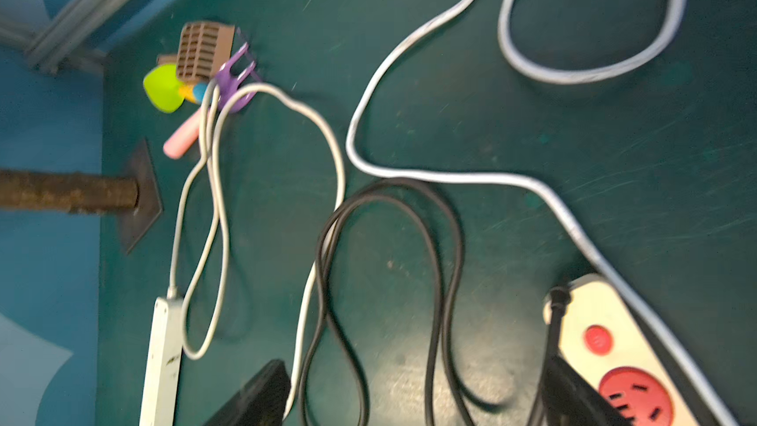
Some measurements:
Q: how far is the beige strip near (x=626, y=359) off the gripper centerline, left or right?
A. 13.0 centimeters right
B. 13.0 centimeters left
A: A. 13.0 centimeters right
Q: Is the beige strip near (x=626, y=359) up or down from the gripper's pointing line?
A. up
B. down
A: B. down
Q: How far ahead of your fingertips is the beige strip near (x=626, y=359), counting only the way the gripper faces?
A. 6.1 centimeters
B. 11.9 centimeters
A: A. 6.1 centimeters
